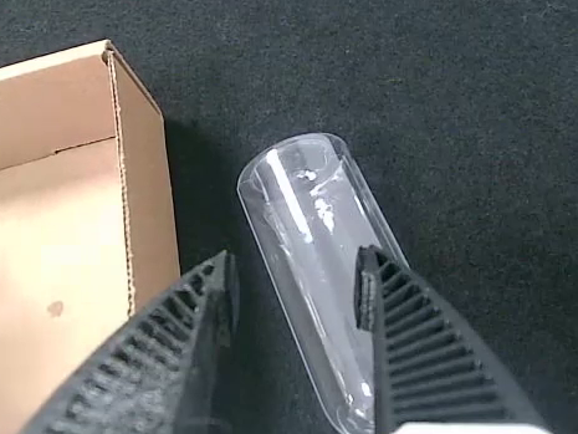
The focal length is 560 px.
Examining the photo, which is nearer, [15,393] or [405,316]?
[405,316]

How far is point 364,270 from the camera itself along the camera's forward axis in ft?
0.417

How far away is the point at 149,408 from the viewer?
0.091m

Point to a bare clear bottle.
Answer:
(312,230)

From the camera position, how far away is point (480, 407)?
0.294ft

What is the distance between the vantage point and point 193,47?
0.846 ft

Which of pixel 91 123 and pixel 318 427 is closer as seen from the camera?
pixel 318 427

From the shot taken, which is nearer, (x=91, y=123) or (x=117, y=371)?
(x=117, y=371)

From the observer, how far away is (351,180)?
0.209 m

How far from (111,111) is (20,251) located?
0.071 m

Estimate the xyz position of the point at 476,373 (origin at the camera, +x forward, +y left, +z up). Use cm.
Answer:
(9.5, -3.1, -2.6)

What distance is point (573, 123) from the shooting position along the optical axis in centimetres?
20.3

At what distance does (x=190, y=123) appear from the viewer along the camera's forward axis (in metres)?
0.243

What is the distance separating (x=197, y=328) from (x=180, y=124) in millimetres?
151

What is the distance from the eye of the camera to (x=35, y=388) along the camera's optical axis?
0.214 m

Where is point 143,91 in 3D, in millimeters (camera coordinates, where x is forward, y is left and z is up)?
(221, 57, 49)

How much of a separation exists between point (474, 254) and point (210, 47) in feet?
0.483

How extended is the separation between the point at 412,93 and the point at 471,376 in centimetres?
15.0
